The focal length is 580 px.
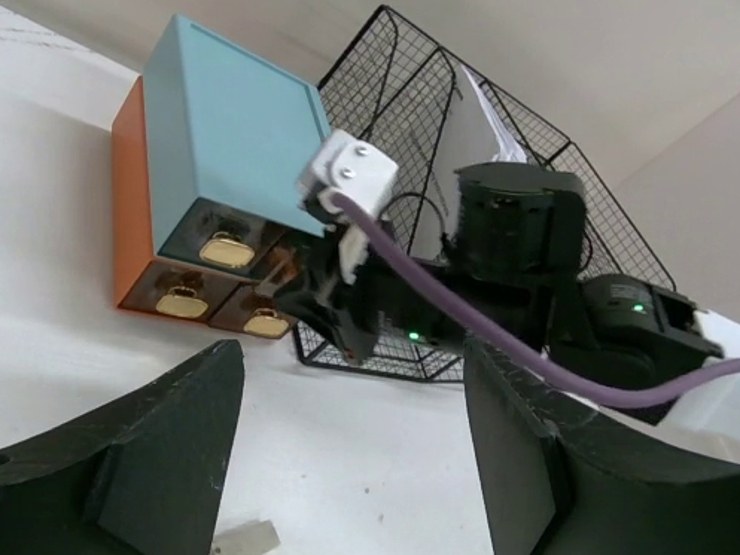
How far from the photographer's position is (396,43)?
71.4 centimetres

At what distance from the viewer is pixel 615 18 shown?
31.04 inches

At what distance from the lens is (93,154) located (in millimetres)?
561

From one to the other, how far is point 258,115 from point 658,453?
48.8cm

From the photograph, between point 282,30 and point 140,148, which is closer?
point 140,148

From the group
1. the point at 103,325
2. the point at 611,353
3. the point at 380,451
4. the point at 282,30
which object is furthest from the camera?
the point at 282,30

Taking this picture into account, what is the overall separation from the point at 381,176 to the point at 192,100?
20.5cm

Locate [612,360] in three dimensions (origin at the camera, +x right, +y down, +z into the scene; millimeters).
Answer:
(129, 44, 306)

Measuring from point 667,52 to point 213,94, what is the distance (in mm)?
694

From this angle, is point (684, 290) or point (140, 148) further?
point (684, 290)

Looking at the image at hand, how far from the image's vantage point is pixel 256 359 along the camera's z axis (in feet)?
1.778

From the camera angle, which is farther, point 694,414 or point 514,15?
point 514,15

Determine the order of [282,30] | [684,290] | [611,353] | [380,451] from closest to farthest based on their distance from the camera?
[611,353]
[380,451]
[282,30]
[684,290]

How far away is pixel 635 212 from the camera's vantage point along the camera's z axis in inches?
40.45

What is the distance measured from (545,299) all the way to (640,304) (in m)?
0.052

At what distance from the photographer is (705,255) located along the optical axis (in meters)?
0.916

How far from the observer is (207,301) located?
487 millimetres

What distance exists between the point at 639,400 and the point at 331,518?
11.48 inches

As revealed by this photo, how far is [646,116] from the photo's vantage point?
0.941 m

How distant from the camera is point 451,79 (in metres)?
0.641

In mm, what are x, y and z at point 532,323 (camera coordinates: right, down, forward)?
(92, 26, 331)

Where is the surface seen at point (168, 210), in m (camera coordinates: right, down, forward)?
(-0.146, -0.049, 0.425)

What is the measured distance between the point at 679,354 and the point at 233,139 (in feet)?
1.149
